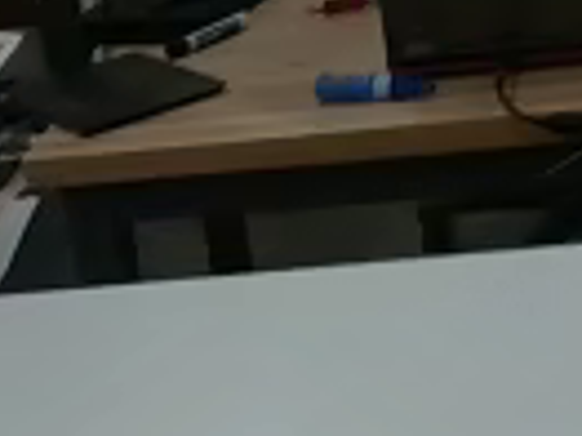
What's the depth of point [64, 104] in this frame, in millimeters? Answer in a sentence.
Point [64, 104] appears at a camera distance of 1396 mm.
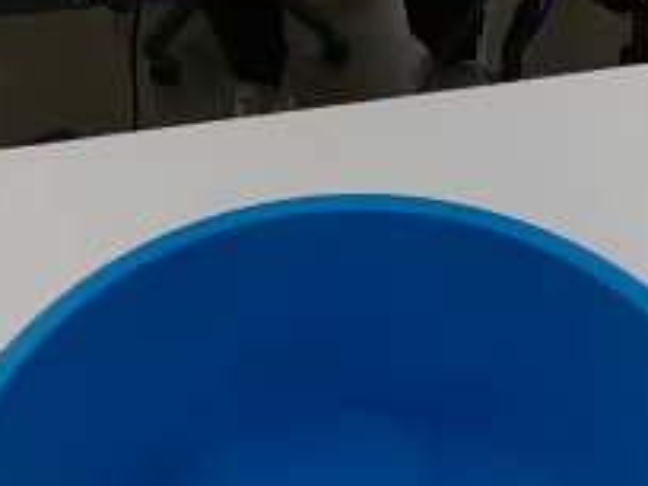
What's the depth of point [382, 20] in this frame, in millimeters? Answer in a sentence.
Point [382, 20] appears at a camera distance of 2318 mm.
